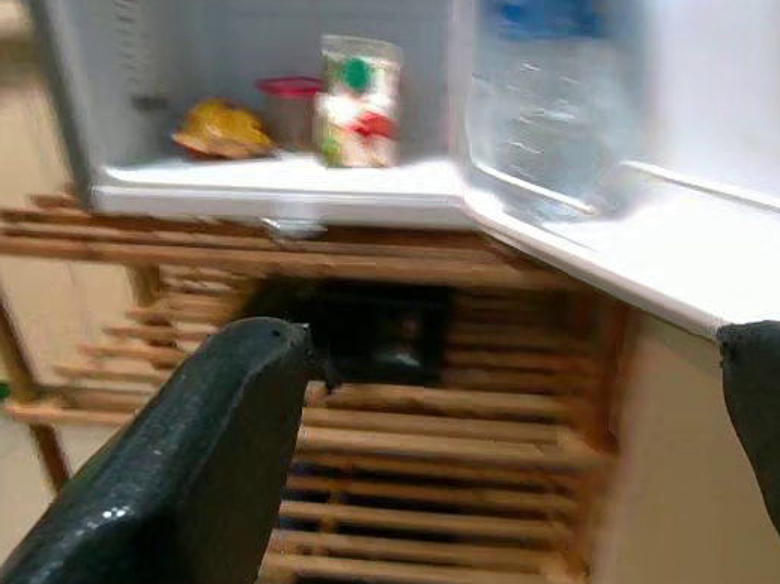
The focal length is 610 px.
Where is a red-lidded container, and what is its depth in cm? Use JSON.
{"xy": [289, 98], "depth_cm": 60.4}
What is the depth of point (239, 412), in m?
0.070
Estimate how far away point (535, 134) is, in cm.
33.7
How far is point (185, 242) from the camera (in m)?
0.531
